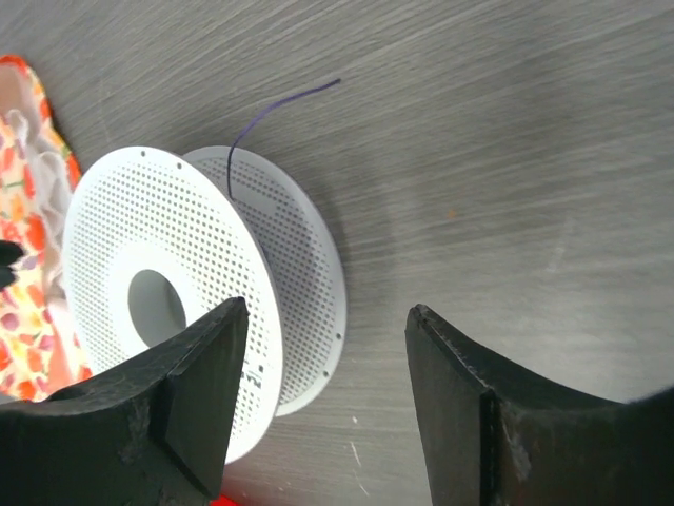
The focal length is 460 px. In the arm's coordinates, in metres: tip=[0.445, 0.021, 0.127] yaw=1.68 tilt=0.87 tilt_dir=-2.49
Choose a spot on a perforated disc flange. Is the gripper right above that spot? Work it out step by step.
Perforated disc flange: at (278, 211)
Spot straight below the gripper: (438, 263)
Error right in the picture: about -0.106 m
Error up in the picture: about 0.025 m
Picture right, in the arm's axes = (cos(yaw), sin(yaw)) = (cos(1.68), sin(1.68)) = (-0.109, 0.994)
Picture up, in the arm's axes = (-sin(yaw), cos(yaw)) = (-0.994, -0.109)
Move = error right * picture right + error up * picture up = -0.106 * (-0.109, 0.994) + 0.025 * (-0.994, -0.109) = (-0.013, -0.108) m
Goal = tip + move = (0.445, 0.021) + (-0.013, -0.108) = (0.432, -0.087) m
Distance to move = sqrt((-0.013)^2 + (-0.108)^2) = 0.109 m
Lined up (within 0.02 m)? 0.109 >= 0.02, so no
